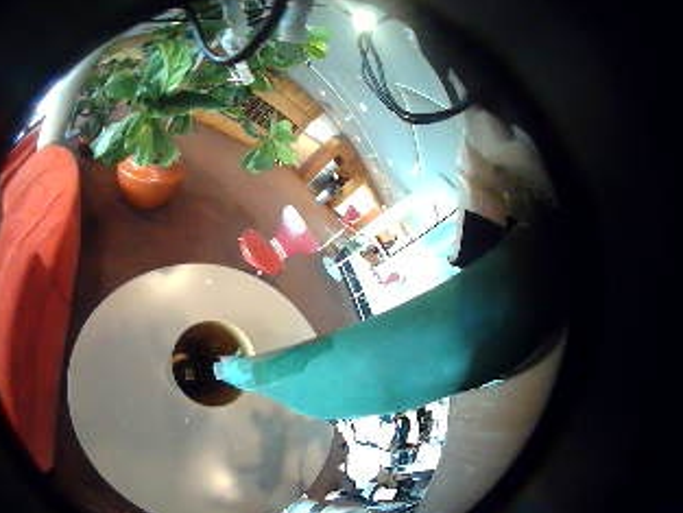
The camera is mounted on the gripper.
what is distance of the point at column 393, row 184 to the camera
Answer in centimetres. About 604.0 cm
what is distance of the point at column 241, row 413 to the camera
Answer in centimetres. About 24.5 cm
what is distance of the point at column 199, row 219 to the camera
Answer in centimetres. About 134.8 cm
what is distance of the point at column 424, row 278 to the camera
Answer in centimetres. About 450.0 cm
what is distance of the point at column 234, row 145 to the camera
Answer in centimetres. About 408.5 cm
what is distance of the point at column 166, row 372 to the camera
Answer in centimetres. About 15.6 cm
